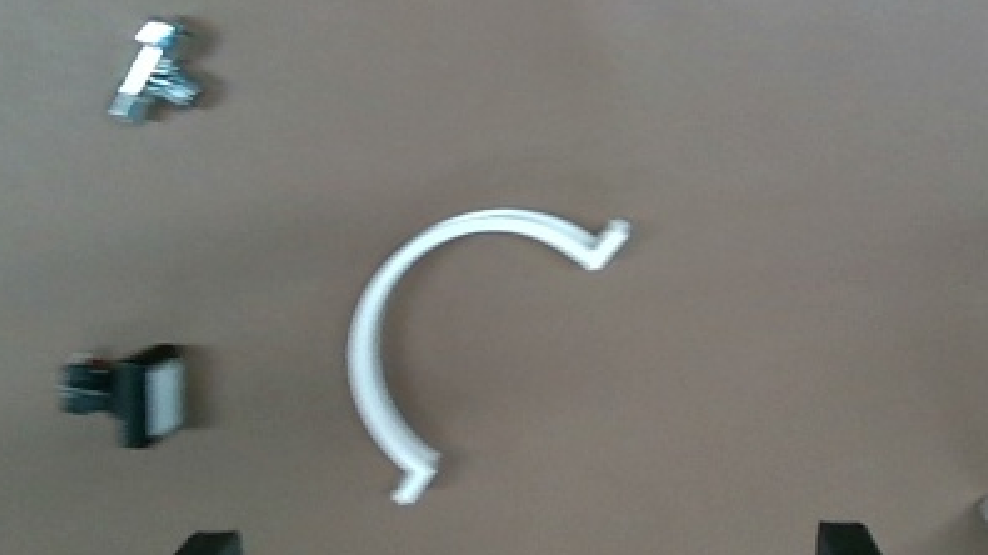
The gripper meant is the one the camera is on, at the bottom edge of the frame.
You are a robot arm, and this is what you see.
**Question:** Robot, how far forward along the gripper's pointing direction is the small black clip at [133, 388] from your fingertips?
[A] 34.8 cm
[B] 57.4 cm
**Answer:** A

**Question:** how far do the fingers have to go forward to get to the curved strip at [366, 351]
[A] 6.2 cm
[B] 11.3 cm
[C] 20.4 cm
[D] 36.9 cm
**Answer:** D

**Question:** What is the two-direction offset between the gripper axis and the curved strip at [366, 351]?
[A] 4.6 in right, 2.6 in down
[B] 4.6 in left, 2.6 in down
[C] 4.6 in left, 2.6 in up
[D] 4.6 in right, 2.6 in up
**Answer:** B

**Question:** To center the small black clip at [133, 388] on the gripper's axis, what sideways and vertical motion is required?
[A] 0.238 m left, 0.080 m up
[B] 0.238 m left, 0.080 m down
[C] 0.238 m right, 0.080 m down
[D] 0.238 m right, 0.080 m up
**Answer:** B

